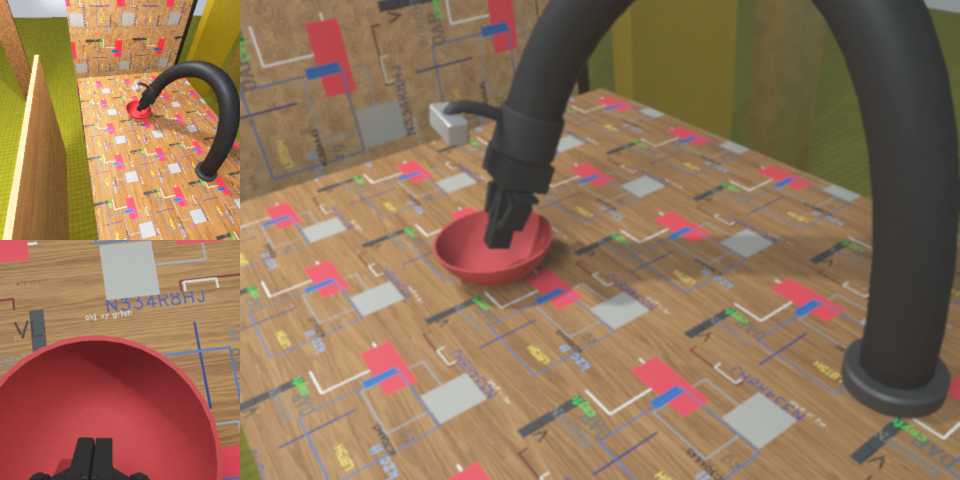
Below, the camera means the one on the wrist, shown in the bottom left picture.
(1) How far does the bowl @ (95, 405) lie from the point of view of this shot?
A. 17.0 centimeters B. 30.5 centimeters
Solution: A.
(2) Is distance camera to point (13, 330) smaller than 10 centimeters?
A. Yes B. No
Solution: B.
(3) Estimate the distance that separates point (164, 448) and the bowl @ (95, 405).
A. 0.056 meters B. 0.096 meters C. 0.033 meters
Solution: A.
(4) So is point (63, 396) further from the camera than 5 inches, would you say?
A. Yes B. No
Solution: A.
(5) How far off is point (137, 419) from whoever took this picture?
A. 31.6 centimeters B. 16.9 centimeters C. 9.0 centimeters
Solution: B.
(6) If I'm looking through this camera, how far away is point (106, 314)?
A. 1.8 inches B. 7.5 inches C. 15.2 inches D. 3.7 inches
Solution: B.
